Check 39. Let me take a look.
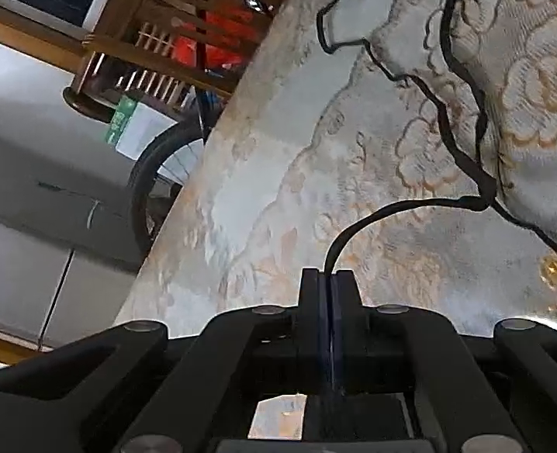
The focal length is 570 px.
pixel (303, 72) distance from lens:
534 mm.
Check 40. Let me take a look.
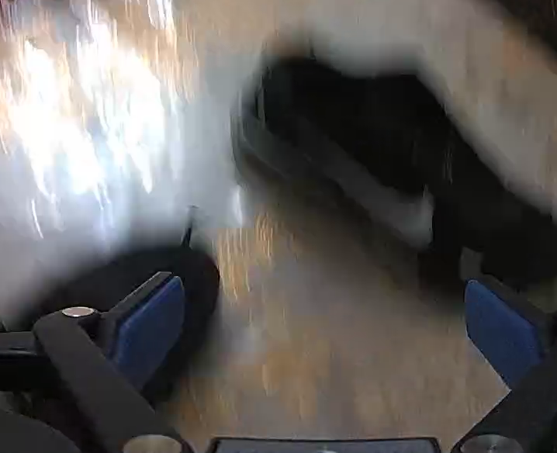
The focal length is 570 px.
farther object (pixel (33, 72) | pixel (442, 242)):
Pixel (33, 72).
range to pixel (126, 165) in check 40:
466 mm.
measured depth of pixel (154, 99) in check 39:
1910 mm.
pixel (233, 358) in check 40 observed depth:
400 mm.
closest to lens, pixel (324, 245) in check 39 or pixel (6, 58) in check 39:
Pixel (324, 245) in check 39.
